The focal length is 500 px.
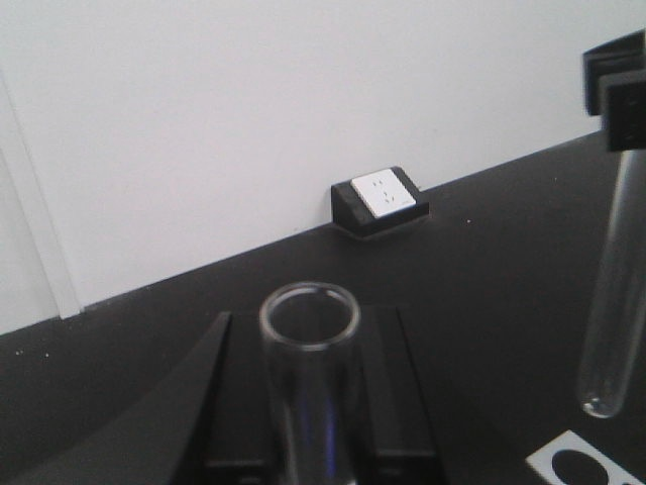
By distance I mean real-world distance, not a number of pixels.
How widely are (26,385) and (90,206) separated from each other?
22.8 cm

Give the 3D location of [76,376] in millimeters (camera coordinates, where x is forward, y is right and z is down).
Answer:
(566, -266, 175)

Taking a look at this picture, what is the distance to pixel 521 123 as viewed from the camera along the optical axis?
3.483 ft

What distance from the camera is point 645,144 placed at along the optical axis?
0.211 metres

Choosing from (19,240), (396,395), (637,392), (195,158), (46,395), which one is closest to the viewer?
(396,395)

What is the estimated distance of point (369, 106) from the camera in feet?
2.780

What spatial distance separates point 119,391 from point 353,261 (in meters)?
0.363

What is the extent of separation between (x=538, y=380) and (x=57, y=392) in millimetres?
506

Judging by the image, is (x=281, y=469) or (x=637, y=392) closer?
(x=281, y=469)

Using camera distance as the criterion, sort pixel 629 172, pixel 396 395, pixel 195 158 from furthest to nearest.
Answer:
pixel 195 158
pixel 629 172
pixel 396 395

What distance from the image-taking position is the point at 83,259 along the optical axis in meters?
0.679

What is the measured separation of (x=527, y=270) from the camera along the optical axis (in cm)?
68.6

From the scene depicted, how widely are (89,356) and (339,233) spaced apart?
16.41 inches

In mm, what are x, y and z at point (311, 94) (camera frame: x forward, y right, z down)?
(781, -1, -199)

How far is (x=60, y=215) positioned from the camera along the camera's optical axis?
646mm

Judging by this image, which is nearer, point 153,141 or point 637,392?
point 637,392

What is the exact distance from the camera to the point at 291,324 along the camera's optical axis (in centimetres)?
9.4

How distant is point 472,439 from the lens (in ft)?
0.252

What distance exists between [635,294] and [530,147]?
956mm

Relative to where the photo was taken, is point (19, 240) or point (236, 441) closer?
point (236, 441)

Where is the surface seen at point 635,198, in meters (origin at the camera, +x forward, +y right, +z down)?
(0.220, 0.142, -0.010)

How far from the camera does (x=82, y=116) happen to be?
0.624m

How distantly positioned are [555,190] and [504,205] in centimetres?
11.6
